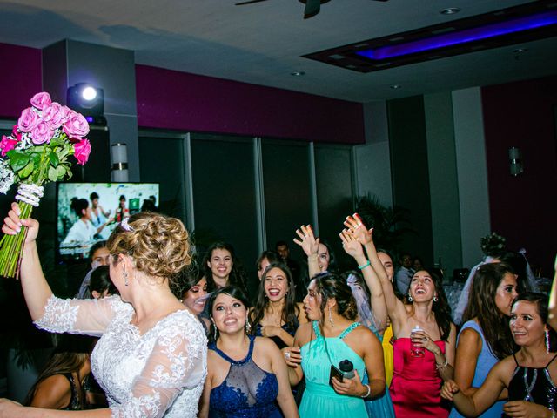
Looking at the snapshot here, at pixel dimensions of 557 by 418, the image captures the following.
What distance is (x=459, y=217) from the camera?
967cm

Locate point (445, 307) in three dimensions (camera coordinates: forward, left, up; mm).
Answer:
(3805, -1041, -617)

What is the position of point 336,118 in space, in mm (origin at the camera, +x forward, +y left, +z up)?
(9922, -943, 1467)

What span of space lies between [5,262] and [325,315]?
1.76 metres

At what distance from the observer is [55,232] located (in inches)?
209

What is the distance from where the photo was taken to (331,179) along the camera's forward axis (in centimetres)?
996

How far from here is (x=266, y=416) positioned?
3.04 meters

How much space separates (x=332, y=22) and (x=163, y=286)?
4.45 meters

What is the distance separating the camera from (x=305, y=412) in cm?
322

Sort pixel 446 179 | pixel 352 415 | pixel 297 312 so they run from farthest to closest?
1. pixel 446 179
2. pixel 297 312
3. pixel 352 415

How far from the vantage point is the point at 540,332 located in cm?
271

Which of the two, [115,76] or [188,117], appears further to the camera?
[188,117]

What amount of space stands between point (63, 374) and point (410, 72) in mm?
6676

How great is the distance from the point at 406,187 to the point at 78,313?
8.47 meters

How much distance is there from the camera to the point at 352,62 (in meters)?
7.44

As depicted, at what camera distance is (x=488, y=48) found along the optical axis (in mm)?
7082

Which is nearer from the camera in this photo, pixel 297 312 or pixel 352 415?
pixel 352 415

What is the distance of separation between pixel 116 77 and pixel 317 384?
14.3 ft

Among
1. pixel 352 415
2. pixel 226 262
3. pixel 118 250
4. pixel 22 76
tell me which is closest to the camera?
pixel 118 250

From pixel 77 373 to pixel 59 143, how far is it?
1079mm

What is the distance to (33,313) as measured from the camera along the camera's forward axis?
82.7 inches

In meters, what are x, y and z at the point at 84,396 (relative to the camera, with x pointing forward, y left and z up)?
(2.61, 0.83, -0.80)

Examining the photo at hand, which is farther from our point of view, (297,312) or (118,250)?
(297,312)
